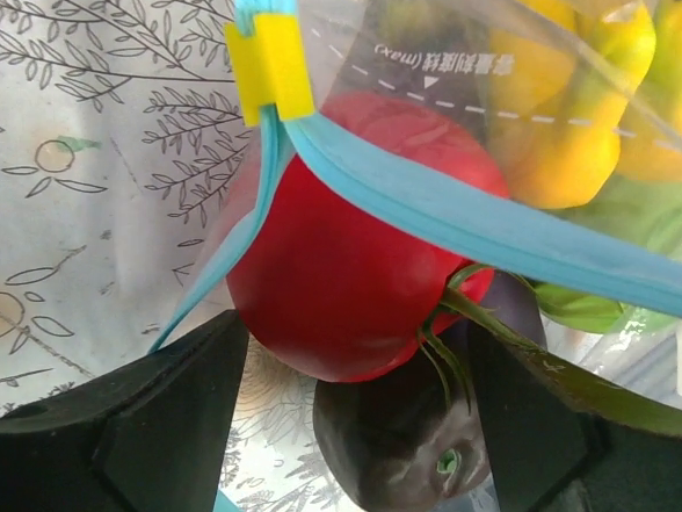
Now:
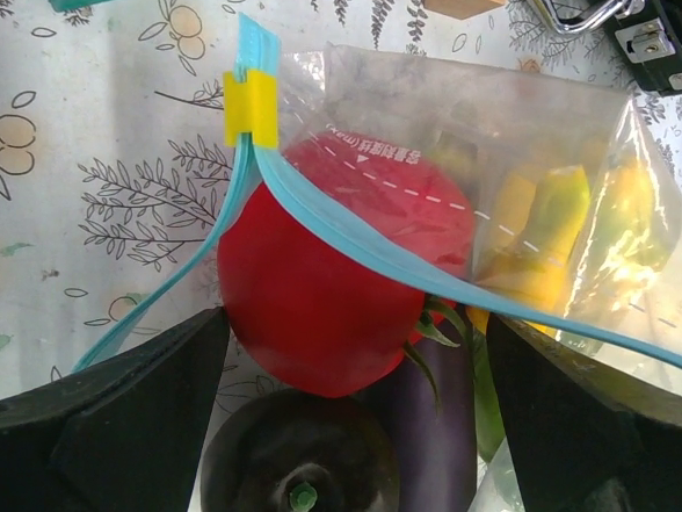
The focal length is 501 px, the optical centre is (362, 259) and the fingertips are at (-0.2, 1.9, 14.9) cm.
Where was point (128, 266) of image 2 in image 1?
[57, 100]
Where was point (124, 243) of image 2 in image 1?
[50, 68]
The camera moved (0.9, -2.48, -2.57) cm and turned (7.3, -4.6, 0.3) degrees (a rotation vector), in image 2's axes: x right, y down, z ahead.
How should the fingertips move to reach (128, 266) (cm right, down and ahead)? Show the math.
Same point in image 1: (57, 100)
Lens distortion: small
Corrected for the turn = (57, 100) rotated by (-7.3, 4.6, -0.3) degrees = (117, 174)
Disparity in y = 174 - 266 = -92 px
Pixels from centre = 174 - 259 = -85 px
Depth = (focal length * move down - pixels from centre * move ahead) / disparity = (501 * (-2.48) - (-85) * (-2.57)) / (-92) = (-1242.48 - 218.45) / (-92) = -1460.93 / (-92) = 15.9 cm
Right of the camera = (x - centre x) * depth / focal length = (128 - 362) * 15.9 / 501 = -7.4 cm
Down from the camera = (y - centre y) * depth / focal length = (266 - 259) * 15.9 / 501 = 0.2 cm
From the fingertips = (right, down, depth) - fingertips = (-7.4, 0.2, 15.9) - (-0.2, 1.9, 14.9) = (-7.2, -1.7, 1.0) cm
Is that point where the fingertips would close? no
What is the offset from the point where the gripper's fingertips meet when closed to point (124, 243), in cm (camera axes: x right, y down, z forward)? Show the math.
Same point in image 1: (50, 68)
Lens distortion: small
Corrected for the turn = (50, 68) rotated by (-7.3, 4.6, -0.3) degrees = (113, 146)
Disparity in y = 146 - 243 = -97 px
Pixels from centre = 146 - 259 = -113 px
Depth = (focal length * move down - pixels from centre * move ahead) / disparity = (501 * (-2.48) - (-113) * (-2.57)) / (-97) = (-1242.48 - 290.41) / (-97) = -1532.89 / (-97) = 15.8 cm
Right of the camera = (x - centre x) * depth / focal length = (124 - 362) * 15.8 / 501 = -7.5 cm
Down from the camera = (y - centre y) * depth / focal length = (243 - 259) * 15.8 / 501 = -0.5 cm
From the fingertips = (right, down, depth) - fingertips = (-7.5, -0.5, 15.8) - (-0.2, 1.9, 14.9) = (-7.3, -2.4, 0.9) cm
Is that point where the fingertips would close? no
